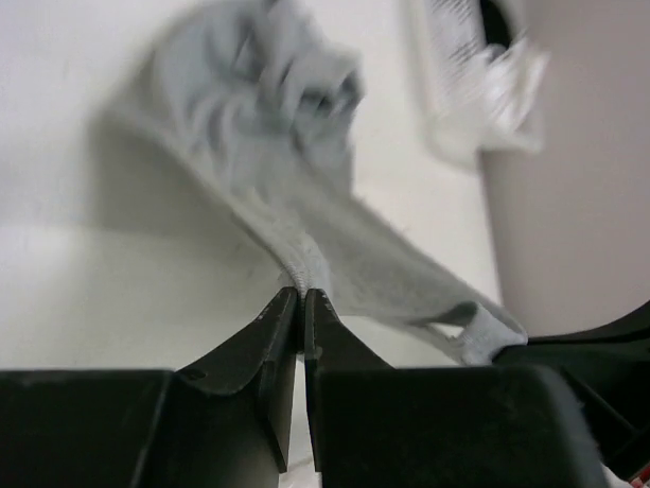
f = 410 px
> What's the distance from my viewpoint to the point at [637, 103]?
68.3 centimetres
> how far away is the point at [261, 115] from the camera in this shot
39.9 centimetres
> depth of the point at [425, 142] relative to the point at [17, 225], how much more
41.0 centimetres
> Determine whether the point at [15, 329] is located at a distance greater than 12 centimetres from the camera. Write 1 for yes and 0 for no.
1
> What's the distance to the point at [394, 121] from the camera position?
61.1 centimetres
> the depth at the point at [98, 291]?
28.6 centimetres
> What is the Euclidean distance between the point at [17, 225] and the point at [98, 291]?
6.5 centimetres
